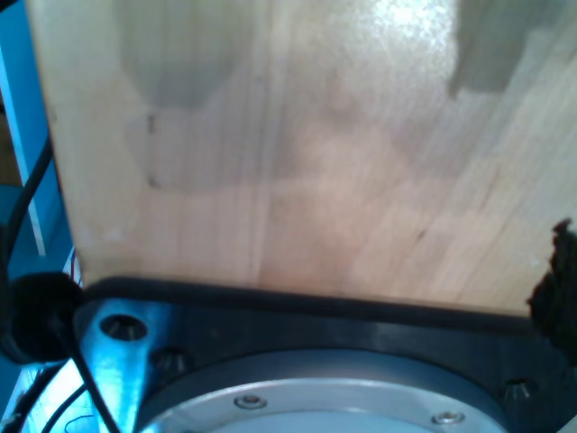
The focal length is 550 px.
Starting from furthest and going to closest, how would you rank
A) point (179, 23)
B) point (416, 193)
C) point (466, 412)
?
point (466, 412) > point (416, 193) > point (179, 23)

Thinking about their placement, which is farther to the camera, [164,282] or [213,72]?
[164,282]

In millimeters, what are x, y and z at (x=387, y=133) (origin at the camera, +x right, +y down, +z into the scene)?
(20, -17, 107)

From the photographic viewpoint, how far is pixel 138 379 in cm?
15.5

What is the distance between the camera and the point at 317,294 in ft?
0.46

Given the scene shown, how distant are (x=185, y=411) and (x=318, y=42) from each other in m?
0.10

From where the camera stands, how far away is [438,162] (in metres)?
0.11

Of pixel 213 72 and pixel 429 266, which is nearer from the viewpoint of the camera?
pixel 213 72

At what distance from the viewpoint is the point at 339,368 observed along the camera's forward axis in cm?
13.6

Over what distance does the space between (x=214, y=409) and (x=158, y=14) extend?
101mm

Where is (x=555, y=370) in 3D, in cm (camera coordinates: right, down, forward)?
(7.5, 4.2, 15.3)

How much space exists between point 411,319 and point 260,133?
0.216 ft

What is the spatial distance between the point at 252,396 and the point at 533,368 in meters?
0.08

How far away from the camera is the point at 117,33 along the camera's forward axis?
0.09 metres

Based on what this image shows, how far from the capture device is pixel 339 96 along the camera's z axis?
0.10m

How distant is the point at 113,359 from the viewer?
0.489ft

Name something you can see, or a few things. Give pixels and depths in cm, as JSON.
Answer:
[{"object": "pale wooden worktop", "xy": [297, 179], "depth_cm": 11.4}]

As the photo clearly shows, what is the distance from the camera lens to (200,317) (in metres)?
0.14
